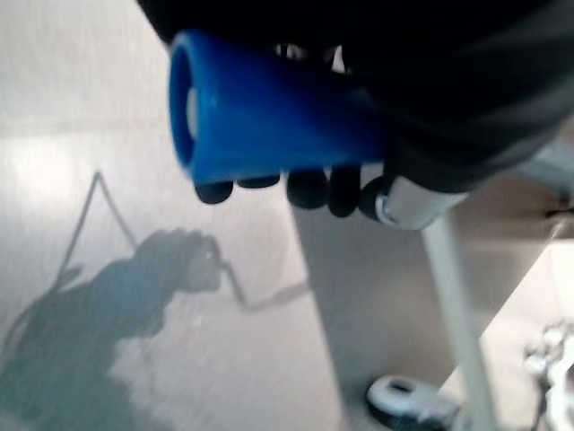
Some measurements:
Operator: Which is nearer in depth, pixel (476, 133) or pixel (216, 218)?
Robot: pixel (476, 133)
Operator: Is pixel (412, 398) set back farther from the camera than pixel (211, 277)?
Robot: Yes.
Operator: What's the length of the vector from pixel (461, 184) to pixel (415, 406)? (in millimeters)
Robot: 484
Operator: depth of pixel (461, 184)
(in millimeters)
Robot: 79
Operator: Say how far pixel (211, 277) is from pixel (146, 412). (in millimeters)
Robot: 174
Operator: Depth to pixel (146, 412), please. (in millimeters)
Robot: 339
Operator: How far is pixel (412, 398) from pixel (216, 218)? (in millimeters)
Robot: 422
